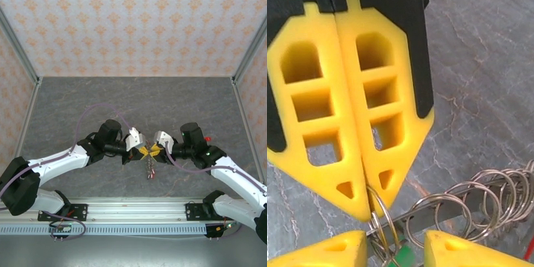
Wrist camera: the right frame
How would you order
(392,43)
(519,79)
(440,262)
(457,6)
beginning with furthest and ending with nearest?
(457,6), (519,79), (392,43), (440,262)

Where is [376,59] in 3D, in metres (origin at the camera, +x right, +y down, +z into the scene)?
(-0.008, -0.024, 0.101)

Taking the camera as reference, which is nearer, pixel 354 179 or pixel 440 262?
pixel 440 262

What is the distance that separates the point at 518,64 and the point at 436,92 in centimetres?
10.4

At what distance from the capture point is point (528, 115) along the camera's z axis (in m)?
0.32

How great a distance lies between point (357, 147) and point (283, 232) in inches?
7.84

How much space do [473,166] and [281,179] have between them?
174mm

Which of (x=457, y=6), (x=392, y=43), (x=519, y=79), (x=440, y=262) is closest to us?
(x=440, y=262)

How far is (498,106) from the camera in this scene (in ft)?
1.07

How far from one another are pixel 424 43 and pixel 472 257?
62 millimetres

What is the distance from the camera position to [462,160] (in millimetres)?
292

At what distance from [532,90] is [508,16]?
125 millimetres

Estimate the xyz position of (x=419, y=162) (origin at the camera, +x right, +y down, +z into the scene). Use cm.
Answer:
(1.8, 2.7, 29.1)

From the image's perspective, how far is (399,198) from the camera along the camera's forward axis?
0.27m

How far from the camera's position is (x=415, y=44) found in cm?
9.6

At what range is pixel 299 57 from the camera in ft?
0.29

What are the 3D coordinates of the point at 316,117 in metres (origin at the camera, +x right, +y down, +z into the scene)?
(-0.027, -0.005, 0.100)

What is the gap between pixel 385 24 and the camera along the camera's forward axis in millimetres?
92

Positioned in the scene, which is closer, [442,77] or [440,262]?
[440,262]

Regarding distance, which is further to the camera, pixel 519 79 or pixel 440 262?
pixel 519 79

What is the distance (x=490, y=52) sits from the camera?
0.37 meters

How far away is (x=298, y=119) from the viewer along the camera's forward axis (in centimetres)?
9.5

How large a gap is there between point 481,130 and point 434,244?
0.791ft
